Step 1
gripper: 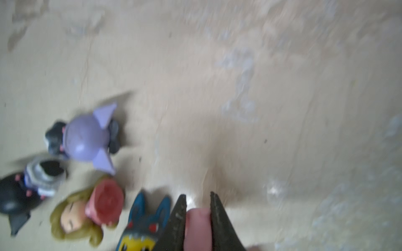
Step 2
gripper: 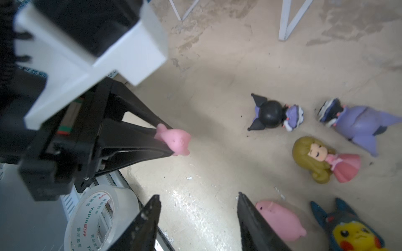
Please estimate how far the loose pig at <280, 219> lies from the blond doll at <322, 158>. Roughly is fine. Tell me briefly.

Around 7 centimetres.

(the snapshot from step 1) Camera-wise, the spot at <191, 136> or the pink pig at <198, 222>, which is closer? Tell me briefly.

the pink pig at <198, 222>

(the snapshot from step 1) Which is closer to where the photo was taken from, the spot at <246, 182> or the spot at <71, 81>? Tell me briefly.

Should be the spot at <246, 182>.

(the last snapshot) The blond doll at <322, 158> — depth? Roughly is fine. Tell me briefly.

Depth: 15 centimetres.

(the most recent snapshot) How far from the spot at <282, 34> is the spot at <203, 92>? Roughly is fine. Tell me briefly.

~17 centimetres

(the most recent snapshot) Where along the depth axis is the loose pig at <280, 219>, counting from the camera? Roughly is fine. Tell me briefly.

Approximately 15 centimetres.

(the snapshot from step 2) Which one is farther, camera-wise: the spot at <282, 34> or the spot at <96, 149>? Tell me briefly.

The spot at <282, 34> is further.

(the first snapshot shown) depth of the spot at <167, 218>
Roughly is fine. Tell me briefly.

I'd estimate 12 centimetres.

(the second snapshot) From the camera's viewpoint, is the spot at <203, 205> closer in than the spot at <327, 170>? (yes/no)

No

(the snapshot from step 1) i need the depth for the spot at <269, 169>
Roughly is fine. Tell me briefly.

It's 12 centimetres away.

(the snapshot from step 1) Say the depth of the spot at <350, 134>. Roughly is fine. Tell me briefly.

About 11 centimetres from the camera.

